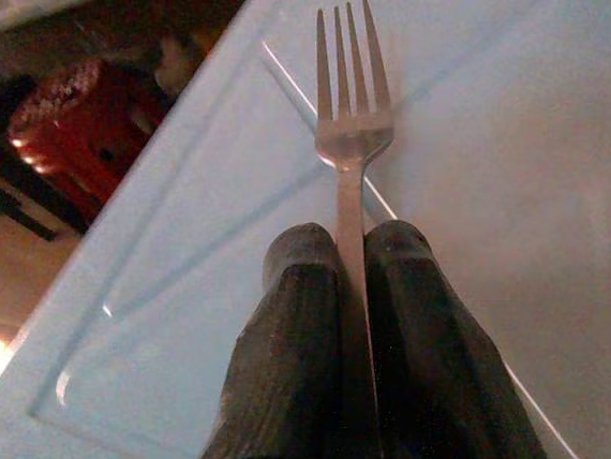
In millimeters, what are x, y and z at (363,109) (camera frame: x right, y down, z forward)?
(17, -35, 125)

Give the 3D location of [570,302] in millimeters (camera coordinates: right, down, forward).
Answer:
(59, 16, 95)

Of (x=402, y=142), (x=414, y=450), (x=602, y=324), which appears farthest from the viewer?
(x=402, y=142)

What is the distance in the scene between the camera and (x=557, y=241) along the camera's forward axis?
10.2cm

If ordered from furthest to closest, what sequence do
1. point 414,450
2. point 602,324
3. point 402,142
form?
point 402,142, point 602,324, point 414,450

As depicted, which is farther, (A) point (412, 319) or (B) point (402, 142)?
(B) point (402, 142)

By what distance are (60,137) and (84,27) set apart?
0.42m

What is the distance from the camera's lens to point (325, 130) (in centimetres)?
12.3

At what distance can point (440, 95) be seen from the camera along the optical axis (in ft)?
0.43

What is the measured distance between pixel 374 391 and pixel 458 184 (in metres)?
0.07

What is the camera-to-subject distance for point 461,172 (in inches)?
4.64

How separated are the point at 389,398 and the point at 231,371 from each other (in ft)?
0.08

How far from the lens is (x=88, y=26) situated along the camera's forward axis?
0.49 metres

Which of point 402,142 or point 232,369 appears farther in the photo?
point 402,142

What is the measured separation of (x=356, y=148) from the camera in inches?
4.57

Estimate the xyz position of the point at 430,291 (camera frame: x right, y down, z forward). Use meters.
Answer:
(0.019, 0.010, 0.068)

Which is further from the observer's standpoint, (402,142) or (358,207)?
(402,142)

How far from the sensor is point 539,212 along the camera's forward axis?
0.11m

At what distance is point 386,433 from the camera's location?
0.07m

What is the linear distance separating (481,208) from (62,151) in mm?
917

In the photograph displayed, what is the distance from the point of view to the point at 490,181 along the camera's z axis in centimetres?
11.4

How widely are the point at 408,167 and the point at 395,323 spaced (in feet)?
0.22
